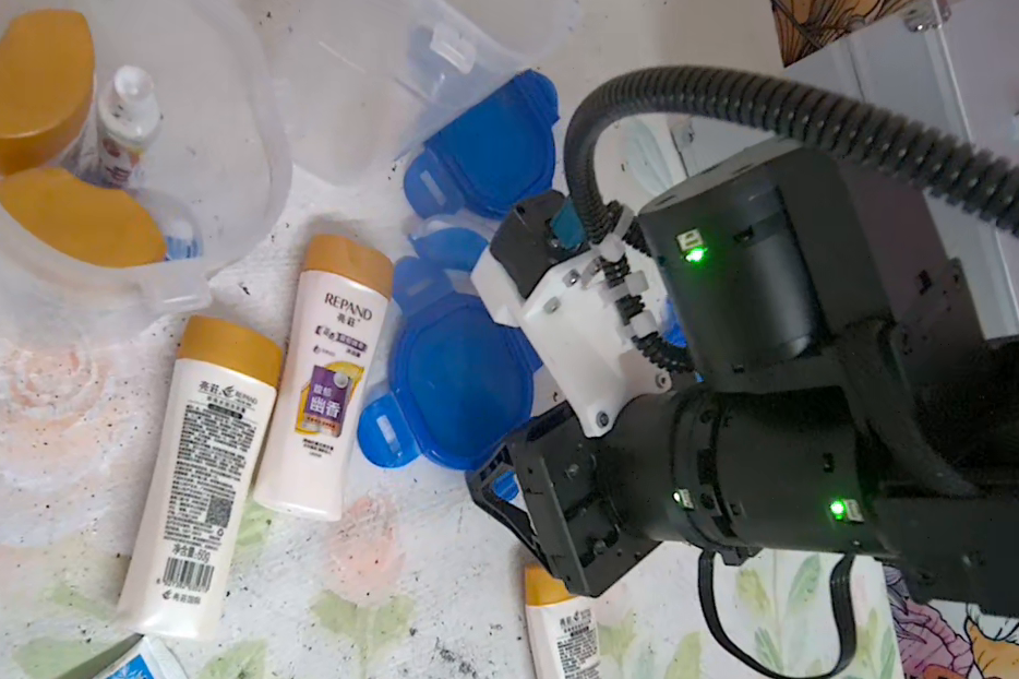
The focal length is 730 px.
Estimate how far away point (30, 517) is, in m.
0.277
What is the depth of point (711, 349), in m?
0.223
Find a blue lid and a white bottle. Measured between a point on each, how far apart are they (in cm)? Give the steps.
Blue lid: pixel (489, 158), depth ≈ 40.6 cm
White bottle: pixel (344, 290), depth ≈ 33.3 cm
Offset in the image plane ≈ 10.7 cm
Depth offset = 40.6 − 33.3 = 7.3 cm
Total distance = √(offset in the image plane² + depth offset²) = √(10.7² + 7.3²) = 13.0 cm
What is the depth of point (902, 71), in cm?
38.8
